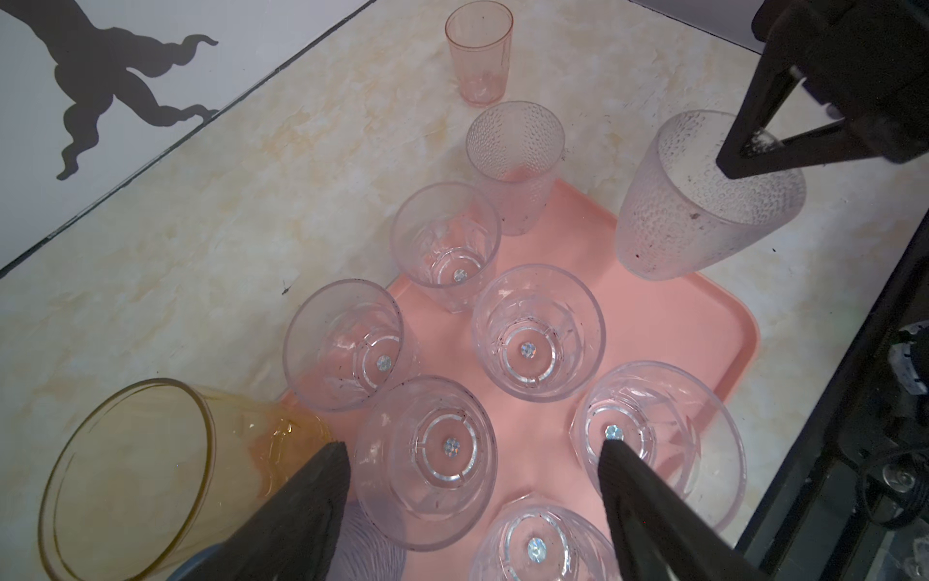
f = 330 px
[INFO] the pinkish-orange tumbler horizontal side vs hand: right
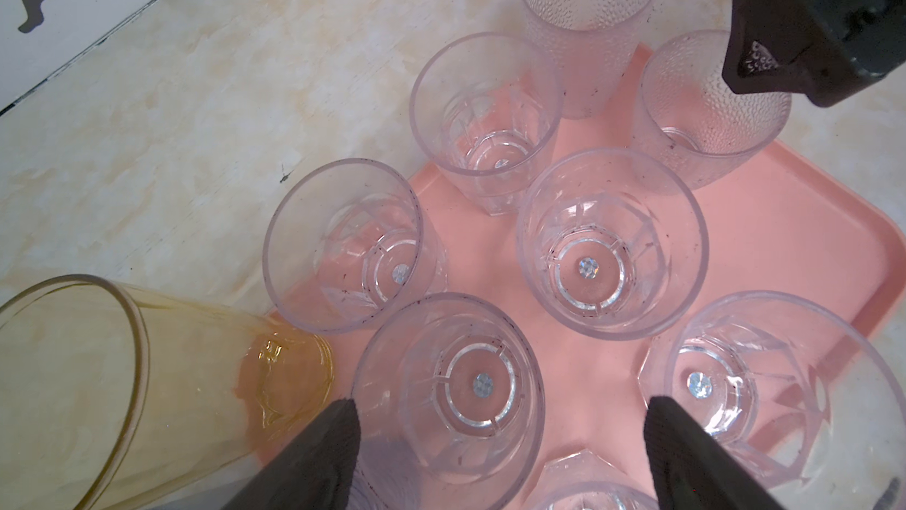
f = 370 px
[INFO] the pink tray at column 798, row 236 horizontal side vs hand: right
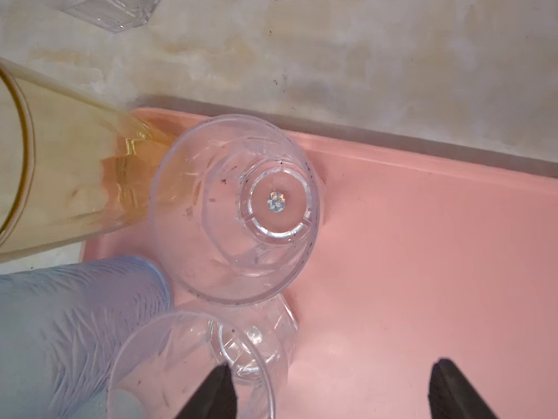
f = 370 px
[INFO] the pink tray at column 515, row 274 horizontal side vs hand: right
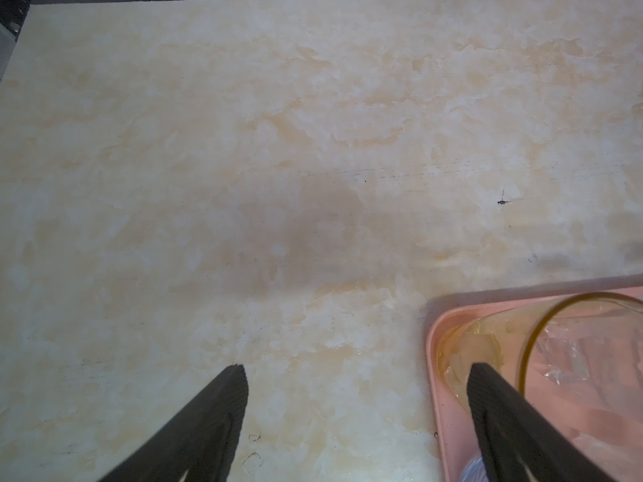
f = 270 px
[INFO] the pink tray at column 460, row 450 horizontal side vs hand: right
